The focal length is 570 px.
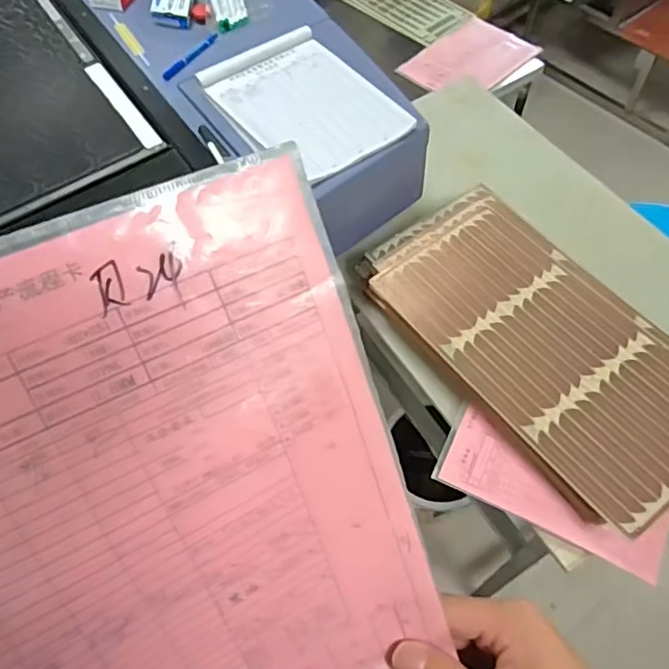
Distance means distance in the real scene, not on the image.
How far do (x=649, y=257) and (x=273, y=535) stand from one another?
1.02 meters

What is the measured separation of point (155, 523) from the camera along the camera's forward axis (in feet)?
0.73

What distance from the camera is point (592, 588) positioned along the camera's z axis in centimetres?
138.5

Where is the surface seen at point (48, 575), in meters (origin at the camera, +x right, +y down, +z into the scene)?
(-0.106, 0.089, 0.211)

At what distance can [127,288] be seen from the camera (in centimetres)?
20.6

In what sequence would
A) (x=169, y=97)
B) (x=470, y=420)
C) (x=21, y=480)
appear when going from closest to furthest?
(x=21, y=480) < (x=470, y=420) < (x=169, y=97)

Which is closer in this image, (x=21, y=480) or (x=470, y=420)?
(x=21, y=480)

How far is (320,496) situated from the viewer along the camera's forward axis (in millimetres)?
257

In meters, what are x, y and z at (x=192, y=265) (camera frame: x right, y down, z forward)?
(-0.053, -0.026, 0.213)

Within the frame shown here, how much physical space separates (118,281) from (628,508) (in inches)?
27.76

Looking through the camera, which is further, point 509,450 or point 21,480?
point 509,450

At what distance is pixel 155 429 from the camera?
0.22 m

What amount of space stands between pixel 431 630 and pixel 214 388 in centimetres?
18.3

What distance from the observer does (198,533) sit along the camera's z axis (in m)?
0.23

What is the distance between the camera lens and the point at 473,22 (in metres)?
1.50

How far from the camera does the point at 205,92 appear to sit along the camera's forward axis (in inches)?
35.96

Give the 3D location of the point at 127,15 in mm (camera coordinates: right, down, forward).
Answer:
(-394, -609, 1075)

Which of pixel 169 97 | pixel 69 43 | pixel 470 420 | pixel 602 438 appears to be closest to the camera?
pixel 602 438

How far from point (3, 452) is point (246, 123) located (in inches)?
30.75

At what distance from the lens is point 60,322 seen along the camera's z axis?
20.0 centimetres

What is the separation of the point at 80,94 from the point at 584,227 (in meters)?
0.94

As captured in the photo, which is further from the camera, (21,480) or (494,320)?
(494,320)

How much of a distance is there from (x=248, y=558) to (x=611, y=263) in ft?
3.39
